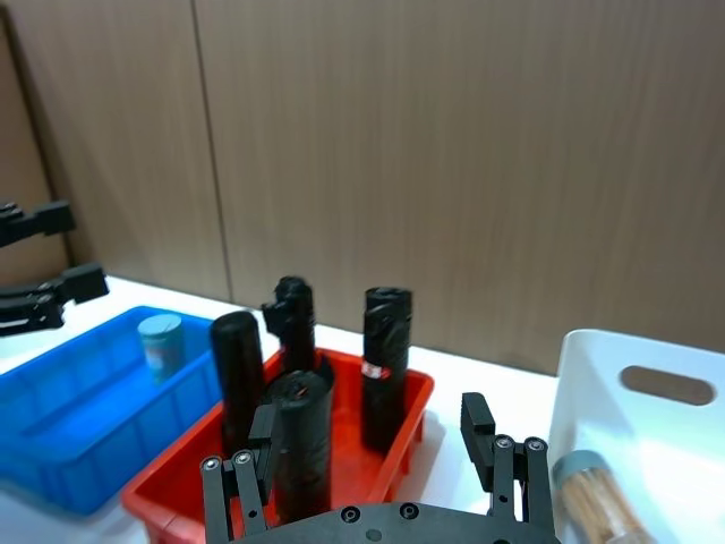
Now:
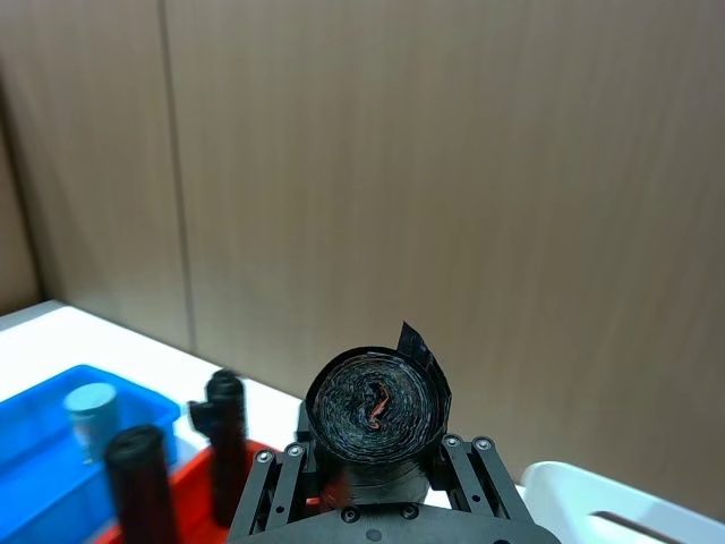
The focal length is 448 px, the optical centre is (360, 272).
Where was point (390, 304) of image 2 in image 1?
[422, 224]
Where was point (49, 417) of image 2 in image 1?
[118, 350]
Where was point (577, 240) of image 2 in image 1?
[590, 139]
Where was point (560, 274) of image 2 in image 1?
[576, 172]
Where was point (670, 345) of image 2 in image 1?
[676, 222]
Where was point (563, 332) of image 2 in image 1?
[582, 225]
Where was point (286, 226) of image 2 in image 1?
[319, 163]
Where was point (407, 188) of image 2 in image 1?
[433, 112]
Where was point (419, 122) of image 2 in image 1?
[442, 49]
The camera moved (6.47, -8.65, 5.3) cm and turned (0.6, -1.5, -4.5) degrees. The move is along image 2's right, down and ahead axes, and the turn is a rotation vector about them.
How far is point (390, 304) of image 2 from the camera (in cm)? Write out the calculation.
In image 1: (422, 224)
Lens distortion: small
Without the rotation = (422, 224) rotated by (-0.6, 1.5, 4.5) degrees = (437, 234)
Parallax in y = 234 - 304 = -70 px
Pixels from centre = 234 - 272 = -38 px
Depth = (focal length * move down - pixels from centre * move ahead) / parallax = (448 * (-8.65) - (-38) * 5.3) / (-70) = (-3875.2 - (-201.4)) / (-70) = -3673.8 / (-70) = 52.5 cm
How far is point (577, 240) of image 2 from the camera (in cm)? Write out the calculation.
In image 1: (590, 139)
Lens distortion: small
Without the rotation = (590, 139) rotated by (-0.6, 1.5, 4.5) degrees = (614, 161)
Parallax in y = 161 - 240 = -79 px
Pixels from centre = 161 - 272 = -111 px
Depth = (focal length * move down - pixels from centre * move ahead) / parallax = (448 * (-8.65) - (-111) * 5.3) / (-79) = (-3875.2 - (-588.3)) / (-79) = -3286.9 / (-79) = 41.6 cm
